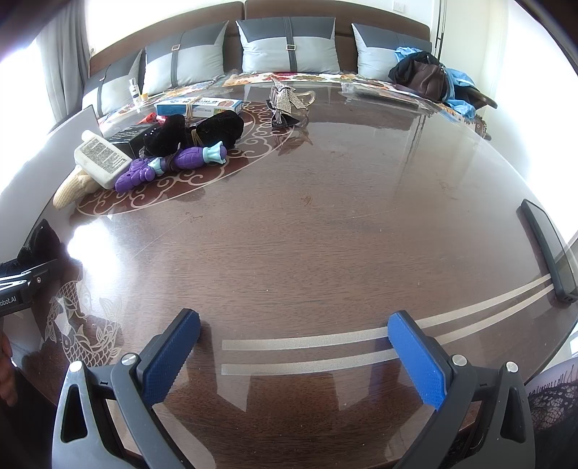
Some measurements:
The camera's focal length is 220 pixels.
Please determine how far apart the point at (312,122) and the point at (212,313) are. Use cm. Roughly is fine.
28

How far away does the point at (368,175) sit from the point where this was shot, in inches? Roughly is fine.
8

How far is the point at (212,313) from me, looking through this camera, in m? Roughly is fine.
0.12

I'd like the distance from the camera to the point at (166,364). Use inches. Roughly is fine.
3

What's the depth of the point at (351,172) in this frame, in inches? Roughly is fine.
8

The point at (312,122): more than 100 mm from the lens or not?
Yes.

